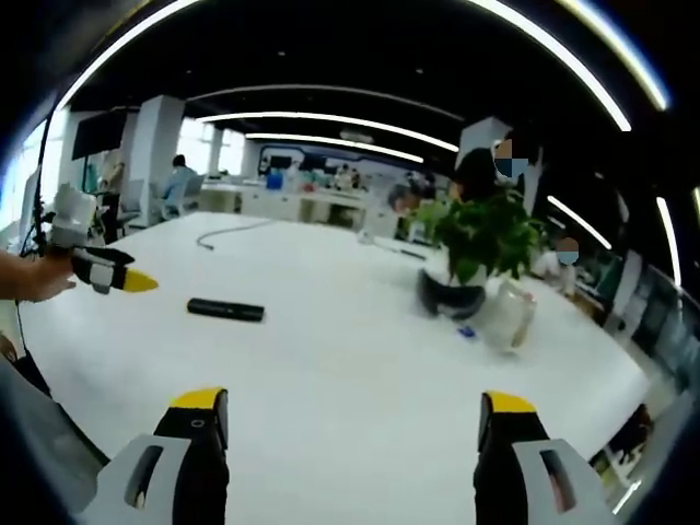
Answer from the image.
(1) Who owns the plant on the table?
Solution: The photo can't tell me who owns the plant.
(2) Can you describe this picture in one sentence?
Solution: A fisheye view of a bright office shows a large white table with a leafy potted plant and a black cylindrical item on it, black and yellow gripper jaws in the foreground, and people in the background.
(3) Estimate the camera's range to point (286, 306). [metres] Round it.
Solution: ~0.43 meters
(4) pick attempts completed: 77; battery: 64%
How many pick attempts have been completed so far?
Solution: 77 pick attempts
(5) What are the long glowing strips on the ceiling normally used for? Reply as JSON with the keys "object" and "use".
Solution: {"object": "ceiling strip lights", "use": "lighting up the room"}
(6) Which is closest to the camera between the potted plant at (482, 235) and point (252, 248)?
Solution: The potted plant at (482, 235)
